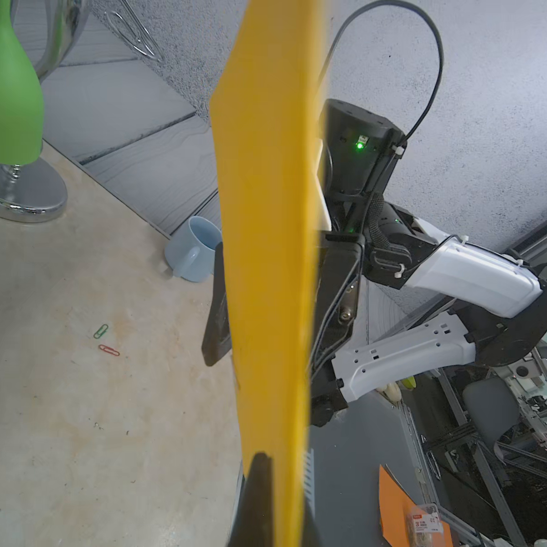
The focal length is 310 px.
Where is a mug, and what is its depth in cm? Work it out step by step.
Location: (190, 249)
Opposite edges: (183, 278), (200, 217)
Span in pixels = √((200 − 183)² + (278 − 217)²) = 63 px
Real span ≈ 11.7 cm
Distance from the camera = focal length × real span / span in pixels = 310 × 11.7 / 63 = 57.6 cm
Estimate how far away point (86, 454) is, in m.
0.328
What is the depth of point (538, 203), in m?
0.625
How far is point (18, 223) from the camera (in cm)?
43.4
